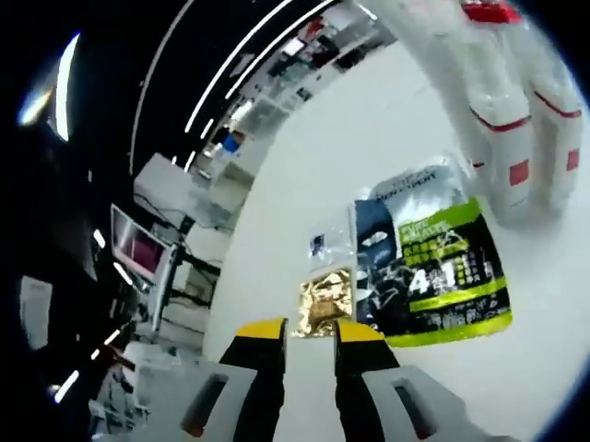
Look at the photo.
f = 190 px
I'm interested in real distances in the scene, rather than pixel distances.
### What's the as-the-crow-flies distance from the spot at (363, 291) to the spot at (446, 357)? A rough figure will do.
4 inches.

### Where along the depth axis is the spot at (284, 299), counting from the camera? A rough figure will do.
9 inches.

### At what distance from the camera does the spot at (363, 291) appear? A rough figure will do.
6 inches.

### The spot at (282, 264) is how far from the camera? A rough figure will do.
10 inches.

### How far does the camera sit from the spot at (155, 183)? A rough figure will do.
116 inches.

